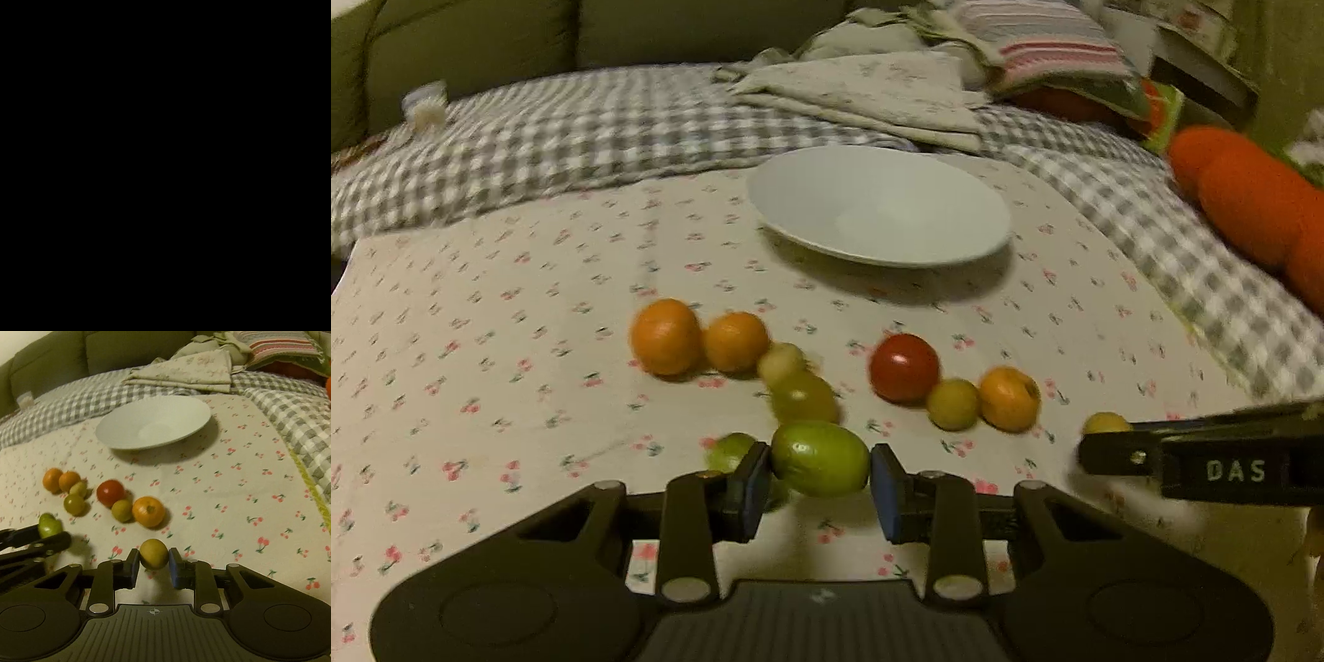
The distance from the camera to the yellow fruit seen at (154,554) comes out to 12.5 cm.
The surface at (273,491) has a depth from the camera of 20.8 cm.
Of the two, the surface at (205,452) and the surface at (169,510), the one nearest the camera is the surface at (169,510).
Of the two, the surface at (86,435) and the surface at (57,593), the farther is the surface at (86,435).
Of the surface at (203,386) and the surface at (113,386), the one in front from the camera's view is the surface at (203,386).
